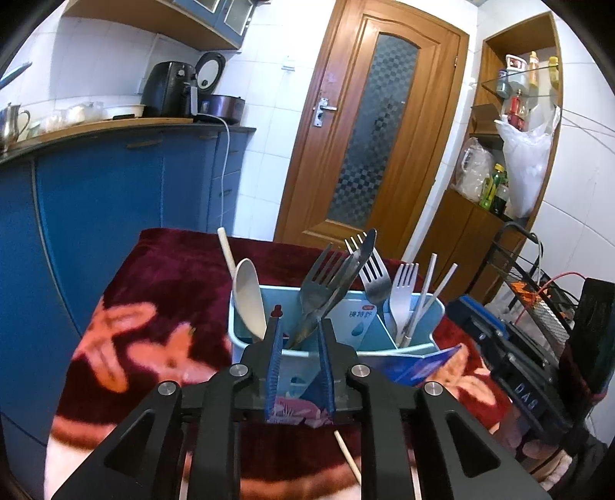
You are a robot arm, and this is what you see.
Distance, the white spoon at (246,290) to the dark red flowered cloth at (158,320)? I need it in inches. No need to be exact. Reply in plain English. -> roughly 6 inches
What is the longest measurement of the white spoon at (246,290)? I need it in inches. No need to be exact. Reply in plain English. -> About 2 inches, I think.
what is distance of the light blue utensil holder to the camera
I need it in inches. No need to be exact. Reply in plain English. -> Looks like 5 inches.
